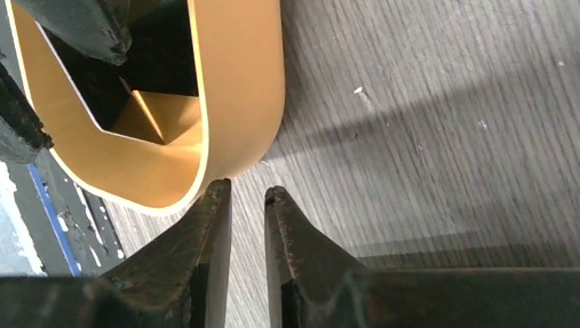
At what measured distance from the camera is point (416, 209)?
153 millimetres

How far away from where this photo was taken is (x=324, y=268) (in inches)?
3.34

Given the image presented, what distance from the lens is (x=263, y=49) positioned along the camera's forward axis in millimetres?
144

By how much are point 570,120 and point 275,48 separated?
0.263 ft

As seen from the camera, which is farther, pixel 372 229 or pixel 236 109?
pixel 372 229

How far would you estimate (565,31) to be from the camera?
0.114 meters

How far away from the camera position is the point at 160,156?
189 millimetres

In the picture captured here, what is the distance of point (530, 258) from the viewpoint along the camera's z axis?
138 mm

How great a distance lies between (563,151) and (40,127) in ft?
0.397

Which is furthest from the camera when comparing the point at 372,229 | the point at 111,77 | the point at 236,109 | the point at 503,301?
the point at 111,77

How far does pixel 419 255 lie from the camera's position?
0.518 feet

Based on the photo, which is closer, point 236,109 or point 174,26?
point 236,109

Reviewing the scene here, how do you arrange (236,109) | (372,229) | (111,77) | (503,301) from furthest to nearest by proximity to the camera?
(111,77) > (372,229) > (236,109) > (503,301)

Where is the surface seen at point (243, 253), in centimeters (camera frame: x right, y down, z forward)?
(-2.0, 3.7, 20.8)

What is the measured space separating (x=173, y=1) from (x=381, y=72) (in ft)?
0.249

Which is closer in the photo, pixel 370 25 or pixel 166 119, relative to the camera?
pixel 370 25

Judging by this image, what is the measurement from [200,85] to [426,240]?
8.3cm

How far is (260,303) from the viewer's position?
213mm

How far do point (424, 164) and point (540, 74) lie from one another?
39mm

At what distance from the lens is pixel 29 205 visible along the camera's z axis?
1.041 ft

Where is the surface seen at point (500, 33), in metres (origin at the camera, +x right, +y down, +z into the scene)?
(0.051, -0.032, 0.122)

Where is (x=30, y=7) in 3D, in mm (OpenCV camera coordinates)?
(-66, -40, 119)

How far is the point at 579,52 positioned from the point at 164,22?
12.6 cm
